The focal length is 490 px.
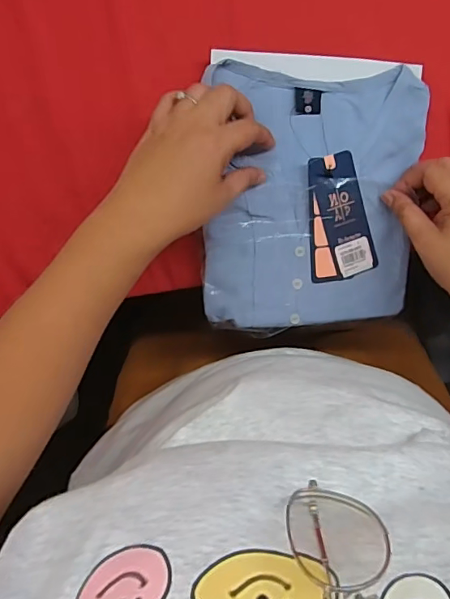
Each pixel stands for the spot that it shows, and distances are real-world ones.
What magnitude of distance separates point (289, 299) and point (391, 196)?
0.139m

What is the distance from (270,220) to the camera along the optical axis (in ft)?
1.494

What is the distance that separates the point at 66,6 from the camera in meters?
0.434

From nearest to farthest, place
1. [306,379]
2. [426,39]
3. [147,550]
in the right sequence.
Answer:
[147,550] → [306,379] → [426,39]

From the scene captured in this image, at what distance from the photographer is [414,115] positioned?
0.434 metres

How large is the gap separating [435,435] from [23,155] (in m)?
0.426

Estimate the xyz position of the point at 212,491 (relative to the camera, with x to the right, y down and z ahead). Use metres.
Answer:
(-0.004, 0.089, 0.251)

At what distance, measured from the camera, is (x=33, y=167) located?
47.7 centimetres

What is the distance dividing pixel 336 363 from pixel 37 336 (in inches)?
8.99

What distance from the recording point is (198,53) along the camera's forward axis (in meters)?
0.459

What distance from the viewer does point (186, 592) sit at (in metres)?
0.212

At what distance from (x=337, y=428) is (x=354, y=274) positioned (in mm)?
189

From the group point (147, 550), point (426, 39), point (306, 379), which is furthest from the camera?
point (426, 39)

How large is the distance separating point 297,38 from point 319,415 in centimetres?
36.1

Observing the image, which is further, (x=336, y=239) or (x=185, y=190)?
(x=336, y=239)

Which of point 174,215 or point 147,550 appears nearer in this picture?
point 147,550

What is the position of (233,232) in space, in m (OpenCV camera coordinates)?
(0.010, -0.066, 0.461)

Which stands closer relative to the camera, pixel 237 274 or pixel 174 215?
pixel 174 215

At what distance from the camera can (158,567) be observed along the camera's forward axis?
0.219 meters

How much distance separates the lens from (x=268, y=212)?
45.3 centimetres

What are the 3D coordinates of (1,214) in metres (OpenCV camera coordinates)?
(-0.214, -0.087, 0.494)

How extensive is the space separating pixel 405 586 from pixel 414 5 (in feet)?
1.539

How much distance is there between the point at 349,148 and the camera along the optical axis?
0.438 metres
